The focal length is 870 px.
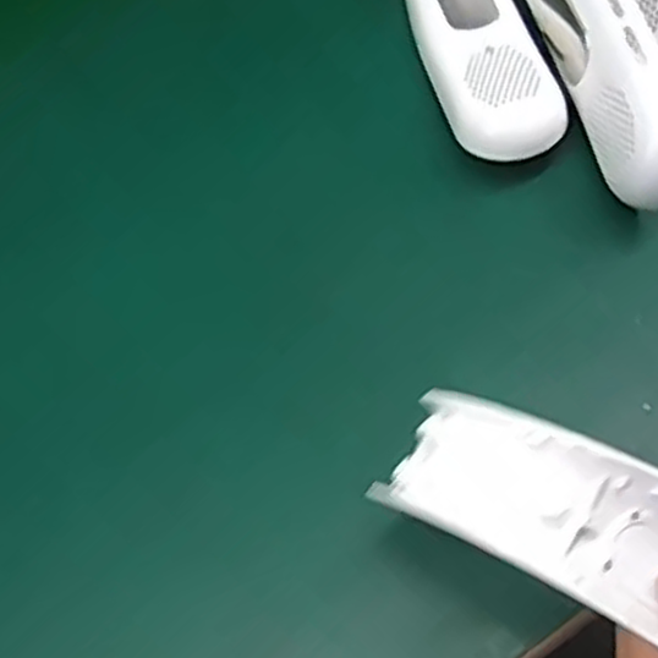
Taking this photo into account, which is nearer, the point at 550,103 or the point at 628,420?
the point at 628,420

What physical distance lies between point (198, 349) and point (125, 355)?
0.05 meters

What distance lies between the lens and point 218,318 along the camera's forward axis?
1.998 ft

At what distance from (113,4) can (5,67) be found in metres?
0.08

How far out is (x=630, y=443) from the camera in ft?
1.10

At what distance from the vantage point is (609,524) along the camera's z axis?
0.28 m

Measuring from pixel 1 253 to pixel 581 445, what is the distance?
0.41 meters

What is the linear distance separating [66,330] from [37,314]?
19 millimetres

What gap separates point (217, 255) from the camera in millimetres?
614

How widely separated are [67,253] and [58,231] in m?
0.01

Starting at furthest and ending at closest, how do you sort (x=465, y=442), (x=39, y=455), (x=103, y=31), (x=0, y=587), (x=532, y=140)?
(x=103, y=31) > (x=39, y=455) > (x=0, y=587) > (x=532, y=140) > (x=465, y=442)

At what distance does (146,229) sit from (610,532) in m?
0.41

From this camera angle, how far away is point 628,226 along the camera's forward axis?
38.2 centimetres

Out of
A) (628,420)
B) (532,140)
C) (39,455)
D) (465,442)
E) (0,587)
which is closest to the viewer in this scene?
(465,442)

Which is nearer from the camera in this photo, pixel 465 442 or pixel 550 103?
pixel 465 442

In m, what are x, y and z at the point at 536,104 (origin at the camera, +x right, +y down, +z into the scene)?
(0.092, -0.098, 0.388)

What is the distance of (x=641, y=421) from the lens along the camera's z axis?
0.34 m

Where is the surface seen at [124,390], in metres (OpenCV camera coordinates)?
(-0.129, 0.041, 0.576)

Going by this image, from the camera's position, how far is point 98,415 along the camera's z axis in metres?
0.56

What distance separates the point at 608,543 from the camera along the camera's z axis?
274 millimetres

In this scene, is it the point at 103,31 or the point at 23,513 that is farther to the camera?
the point at 103,31

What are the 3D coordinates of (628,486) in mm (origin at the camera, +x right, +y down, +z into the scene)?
(98, 51, 273)

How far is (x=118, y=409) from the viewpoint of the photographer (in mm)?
570
